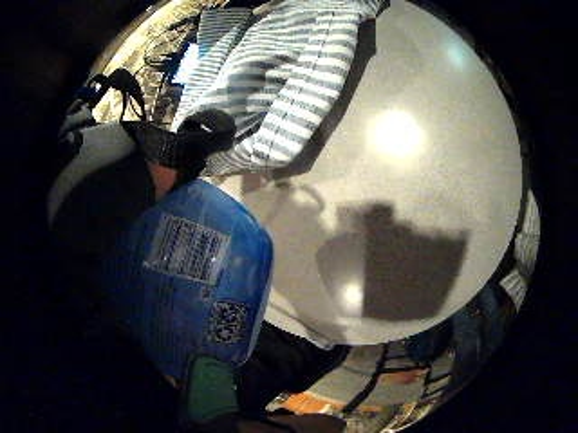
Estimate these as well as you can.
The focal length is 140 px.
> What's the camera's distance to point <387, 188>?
Approx. 86 millimetres
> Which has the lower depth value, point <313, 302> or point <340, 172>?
Point <340, 172>
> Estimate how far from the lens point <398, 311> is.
Approx. 85 millimetres
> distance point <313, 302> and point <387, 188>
Approx. 142 millimetres
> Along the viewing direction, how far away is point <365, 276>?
Approx. 102 millimetres
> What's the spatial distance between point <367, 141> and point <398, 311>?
Approx. 153 millimetres
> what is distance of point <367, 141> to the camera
Approx. 87 millimetres
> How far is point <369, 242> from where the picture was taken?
Approx. 98 millimetres
